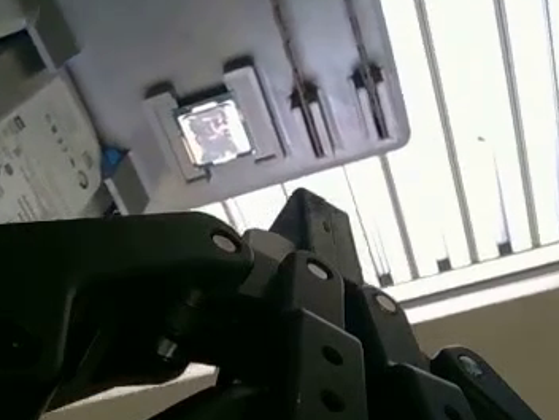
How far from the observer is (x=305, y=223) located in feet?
0.472

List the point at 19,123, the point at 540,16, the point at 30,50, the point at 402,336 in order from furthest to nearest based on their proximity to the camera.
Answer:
the point at 540,16
the point at 30,50
the point at 19,123
the point at 402,336

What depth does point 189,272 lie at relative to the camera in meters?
0.101

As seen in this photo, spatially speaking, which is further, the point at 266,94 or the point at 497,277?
the point at 497,277

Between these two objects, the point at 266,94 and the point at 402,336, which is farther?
the point at 266,94

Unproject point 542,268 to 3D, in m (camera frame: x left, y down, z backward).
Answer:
(-0.172, 0.038, -0.404)

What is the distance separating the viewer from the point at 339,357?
0.298 ft

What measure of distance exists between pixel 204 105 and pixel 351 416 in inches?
11.17

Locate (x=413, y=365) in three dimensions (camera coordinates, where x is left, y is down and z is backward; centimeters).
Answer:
(-2.3, 2.7, -10.7)

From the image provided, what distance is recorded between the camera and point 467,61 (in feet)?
1.141

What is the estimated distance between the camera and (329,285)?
11.5cm

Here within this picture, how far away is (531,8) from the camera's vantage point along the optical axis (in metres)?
0.334

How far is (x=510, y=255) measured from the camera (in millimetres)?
402

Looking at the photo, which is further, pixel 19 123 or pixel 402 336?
pixel 19 123

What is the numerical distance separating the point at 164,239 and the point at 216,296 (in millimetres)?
13

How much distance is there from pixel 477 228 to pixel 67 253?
34.4 cm

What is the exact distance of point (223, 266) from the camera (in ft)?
0.346

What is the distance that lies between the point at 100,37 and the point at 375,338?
28.0 cm

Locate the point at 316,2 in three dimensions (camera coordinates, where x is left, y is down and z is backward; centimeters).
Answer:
(-1.9, -10.6, -32.6)

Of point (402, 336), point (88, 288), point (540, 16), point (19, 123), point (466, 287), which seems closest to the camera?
point (88, 288)

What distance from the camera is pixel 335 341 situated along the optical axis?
94 millimetres
